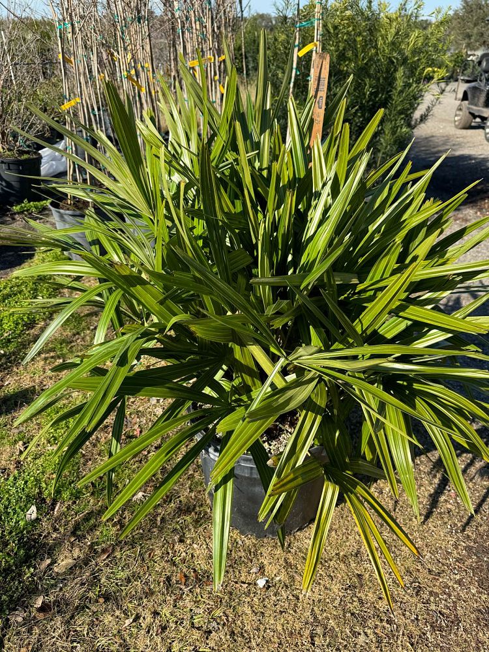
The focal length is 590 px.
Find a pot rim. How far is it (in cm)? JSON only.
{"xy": [246, 456], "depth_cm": 182.4}
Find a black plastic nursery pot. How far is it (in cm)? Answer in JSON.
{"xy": [256, 495], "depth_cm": 193.0}
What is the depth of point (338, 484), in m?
1.65
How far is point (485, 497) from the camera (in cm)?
222.3
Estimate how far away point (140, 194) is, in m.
1.92
